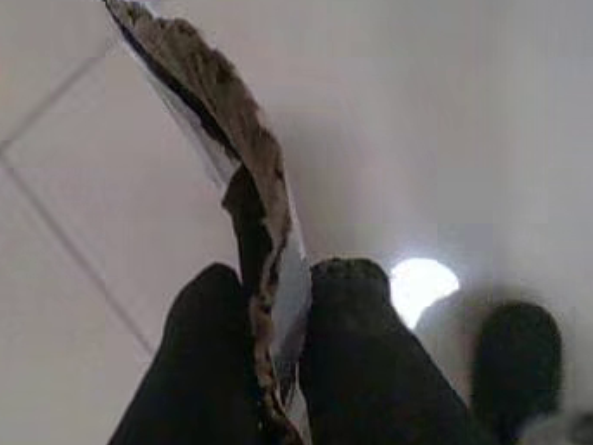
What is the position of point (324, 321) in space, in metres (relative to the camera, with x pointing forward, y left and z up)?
(0.077, -0.003, -0.011)

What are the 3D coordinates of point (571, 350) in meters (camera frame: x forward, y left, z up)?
(0.601, -0.226, -0.107)

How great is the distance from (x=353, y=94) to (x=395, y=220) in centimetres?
11.2

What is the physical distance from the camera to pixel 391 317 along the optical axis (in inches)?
3.12

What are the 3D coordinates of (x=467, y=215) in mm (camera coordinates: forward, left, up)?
(601, -140, 5)

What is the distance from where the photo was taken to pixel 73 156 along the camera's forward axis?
615mm

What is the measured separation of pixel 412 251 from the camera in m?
0.605

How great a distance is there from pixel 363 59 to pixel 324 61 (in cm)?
3.3

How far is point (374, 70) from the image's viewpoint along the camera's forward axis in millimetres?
601

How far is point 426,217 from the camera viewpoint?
1.979 feet

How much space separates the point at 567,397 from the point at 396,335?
0.584 metres

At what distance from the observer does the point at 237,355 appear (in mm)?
72

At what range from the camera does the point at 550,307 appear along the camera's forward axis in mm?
601

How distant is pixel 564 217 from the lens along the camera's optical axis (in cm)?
59.6

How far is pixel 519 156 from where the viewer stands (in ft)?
1.955

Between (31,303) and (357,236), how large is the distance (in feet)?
0.992
